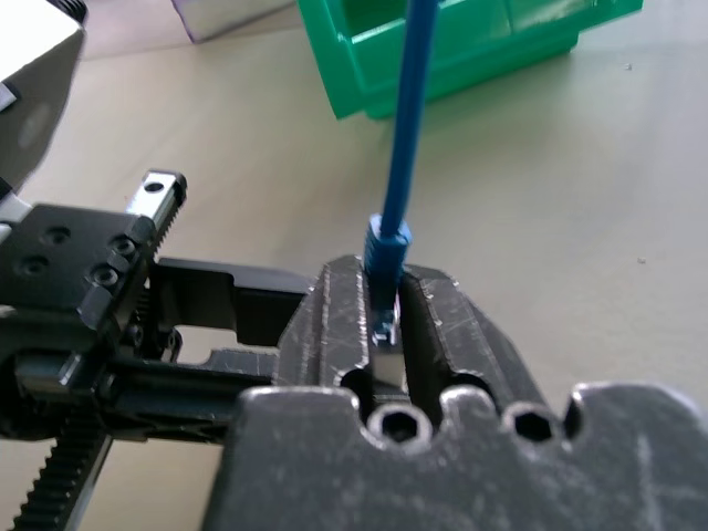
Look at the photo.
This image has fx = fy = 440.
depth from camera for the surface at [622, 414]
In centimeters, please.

5.6 cm.

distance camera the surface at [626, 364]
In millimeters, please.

115 mm.

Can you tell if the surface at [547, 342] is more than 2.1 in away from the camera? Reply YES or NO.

YES.

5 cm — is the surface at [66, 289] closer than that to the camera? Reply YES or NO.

NO.

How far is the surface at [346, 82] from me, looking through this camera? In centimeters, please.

16.0 cm.

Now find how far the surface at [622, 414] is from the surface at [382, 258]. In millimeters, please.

45 mm.

